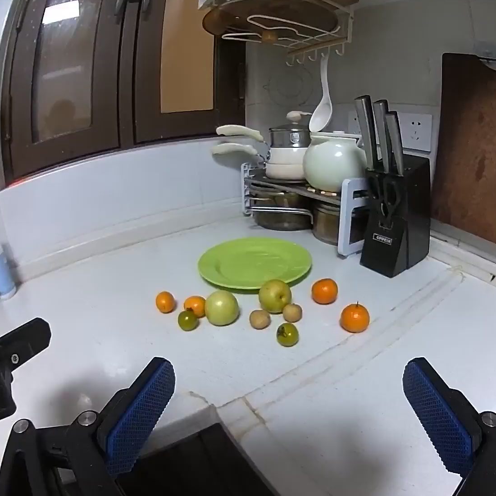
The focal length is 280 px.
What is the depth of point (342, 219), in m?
0.532
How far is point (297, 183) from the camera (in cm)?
66.2
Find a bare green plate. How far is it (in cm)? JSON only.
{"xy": [255, 264], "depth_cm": 55.2}
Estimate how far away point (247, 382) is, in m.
0.298
